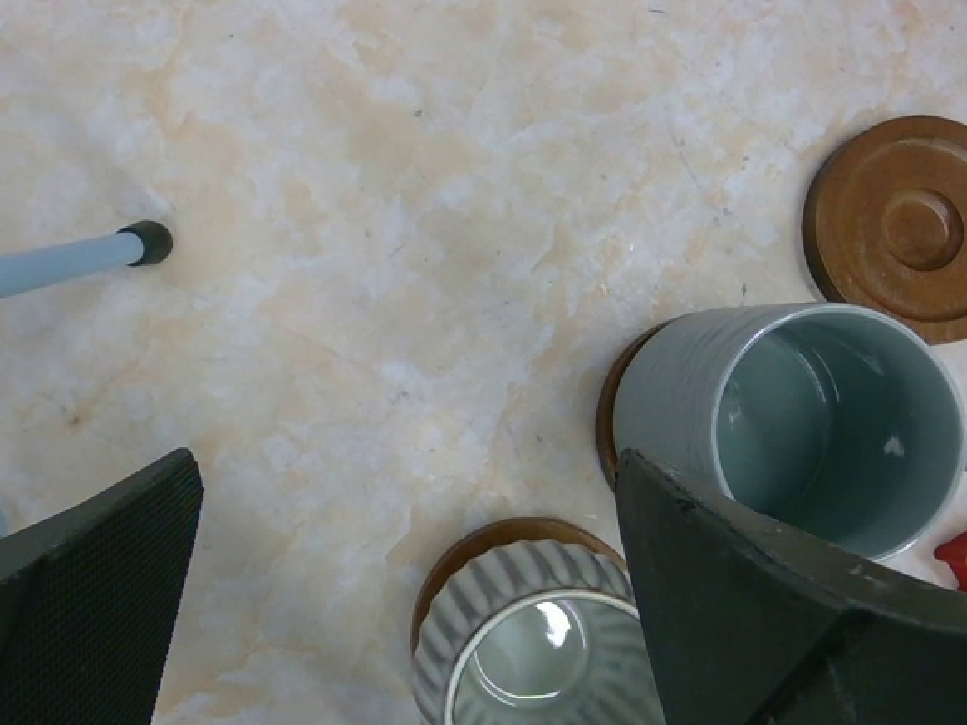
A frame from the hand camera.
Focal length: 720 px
find the forward offset of the coaster near [921, 218] from the fingertips along the gripper's pointing direction -> 7.7 inches.
Is the ribbed grey mug beyond where the jaws end up after a 3.6 inches advance along their pointing direction? -> Yes.
From the jaws, how far left or right is the coaster near [921, 218]? -> 9.7 inches to the right.
need to line the fingers up with the ribbed grey mug, which way, left or right? -> I'm going with right.
